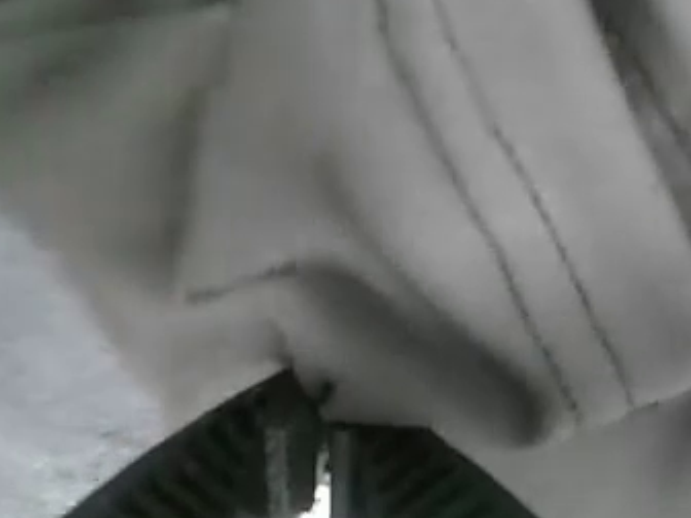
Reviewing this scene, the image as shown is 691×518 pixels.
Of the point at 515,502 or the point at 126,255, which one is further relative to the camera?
the point at 126,255

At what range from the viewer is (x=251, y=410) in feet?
0.400

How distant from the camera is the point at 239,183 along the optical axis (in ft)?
0.416

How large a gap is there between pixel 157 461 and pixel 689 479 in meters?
0.083

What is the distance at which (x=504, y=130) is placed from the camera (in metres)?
0.116

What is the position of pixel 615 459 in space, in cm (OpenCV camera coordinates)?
(4.2, 3.1, 14.2)

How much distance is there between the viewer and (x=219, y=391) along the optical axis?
0.145m

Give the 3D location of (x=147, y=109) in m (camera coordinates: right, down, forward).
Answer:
(-0.027, -0.020, 0.126)

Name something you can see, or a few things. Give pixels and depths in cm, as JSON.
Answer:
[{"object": "dark shirt", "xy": [422, 126], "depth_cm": 11.7}]

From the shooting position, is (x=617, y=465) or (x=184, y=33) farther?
(x=617, y=465)

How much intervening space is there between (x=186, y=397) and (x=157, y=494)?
0.044 meters

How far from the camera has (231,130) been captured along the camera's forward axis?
0.409 feet

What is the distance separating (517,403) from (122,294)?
2.37 inches

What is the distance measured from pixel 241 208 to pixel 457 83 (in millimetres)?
34

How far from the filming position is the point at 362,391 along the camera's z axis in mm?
129

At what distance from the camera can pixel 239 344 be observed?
0.453 feet

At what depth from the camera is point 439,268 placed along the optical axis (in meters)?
0.123
